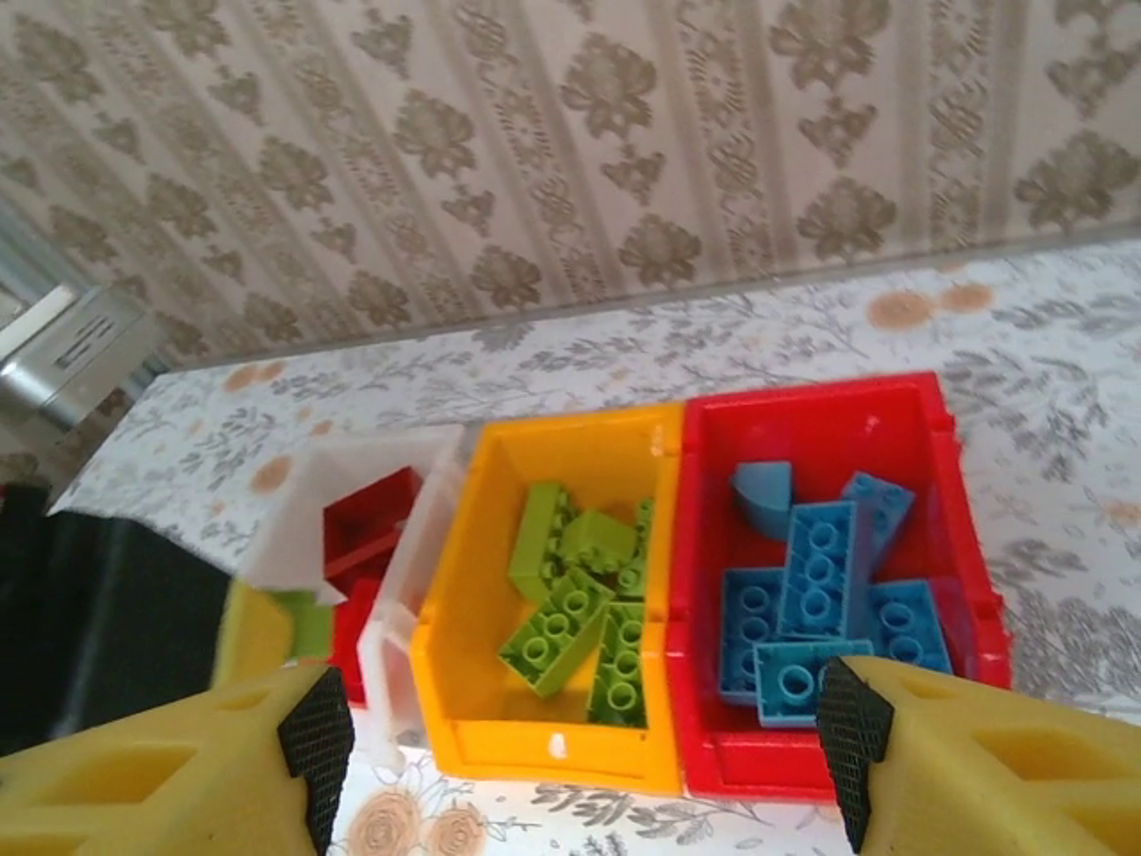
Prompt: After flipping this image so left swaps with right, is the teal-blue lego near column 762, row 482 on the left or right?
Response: left

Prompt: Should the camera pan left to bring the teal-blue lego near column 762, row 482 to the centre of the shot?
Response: no

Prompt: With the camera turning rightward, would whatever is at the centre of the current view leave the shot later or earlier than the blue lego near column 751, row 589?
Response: earlier

